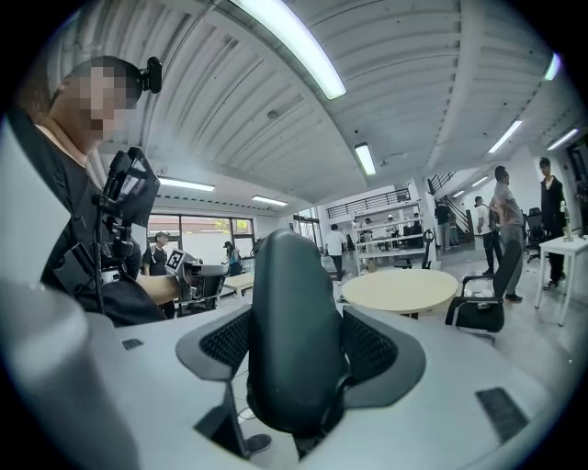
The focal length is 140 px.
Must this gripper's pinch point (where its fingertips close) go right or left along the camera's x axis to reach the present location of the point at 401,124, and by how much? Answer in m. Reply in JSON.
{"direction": "right", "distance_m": 1.752}

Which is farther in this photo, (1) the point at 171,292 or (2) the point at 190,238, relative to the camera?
(2) the point at 190,238

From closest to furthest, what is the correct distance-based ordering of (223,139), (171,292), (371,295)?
(171,292) < (371,295) < (223,139)

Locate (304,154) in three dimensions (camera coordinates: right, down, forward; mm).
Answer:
(149, -1573, 2403)

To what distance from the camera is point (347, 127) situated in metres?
1.759

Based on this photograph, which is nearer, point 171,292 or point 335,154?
point 171,292

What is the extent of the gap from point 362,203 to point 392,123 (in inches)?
292.29

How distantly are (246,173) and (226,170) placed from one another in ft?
1.524

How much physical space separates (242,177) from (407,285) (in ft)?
10.145

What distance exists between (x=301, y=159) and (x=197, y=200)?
10.238 ft

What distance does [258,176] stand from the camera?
2.938m

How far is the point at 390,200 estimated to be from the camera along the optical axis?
8348 mm

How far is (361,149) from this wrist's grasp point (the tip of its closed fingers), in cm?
242.9

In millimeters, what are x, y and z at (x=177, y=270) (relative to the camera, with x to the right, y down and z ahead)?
(-311, 86, 293)

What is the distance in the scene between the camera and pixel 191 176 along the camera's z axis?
211.5cm

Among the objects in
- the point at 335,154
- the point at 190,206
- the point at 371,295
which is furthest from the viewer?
the point at 190,206

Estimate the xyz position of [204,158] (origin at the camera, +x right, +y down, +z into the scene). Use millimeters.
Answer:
(-1570, -1349, 1921)

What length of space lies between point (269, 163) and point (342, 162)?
62.53 inches

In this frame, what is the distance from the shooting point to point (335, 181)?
3710 millimetres

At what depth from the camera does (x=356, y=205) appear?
8.470 m

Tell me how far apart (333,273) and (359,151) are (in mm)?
3748

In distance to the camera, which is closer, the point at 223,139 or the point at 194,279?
the point at 194,279

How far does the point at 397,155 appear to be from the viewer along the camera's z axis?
250.6 cm

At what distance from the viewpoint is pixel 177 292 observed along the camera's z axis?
295 mm

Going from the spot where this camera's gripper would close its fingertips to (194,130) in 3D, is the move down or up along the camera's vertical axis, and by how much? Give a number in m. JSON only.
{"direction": "up", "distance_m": 1.489}

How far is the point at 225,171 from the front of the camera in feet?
7.554

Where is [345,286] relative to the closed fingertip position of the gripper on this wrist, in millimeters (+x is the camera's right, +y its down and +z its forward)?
(485, 429, 1161)
